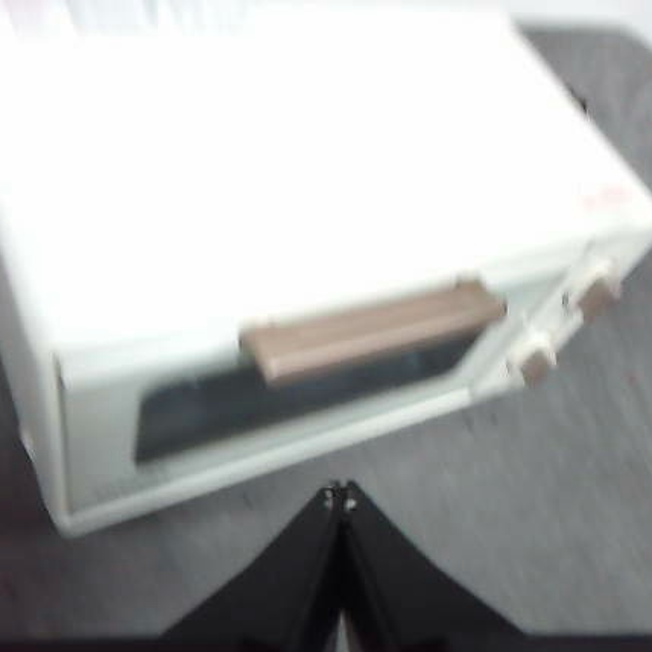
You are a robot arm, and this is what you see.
**Question:** What's the hand-relative offset to the oven seen at 300,228? Reply in plain English.
**Answer:** 0.019 meters left, 0.018 meters up and 0.219 meters forward from the fingertips.

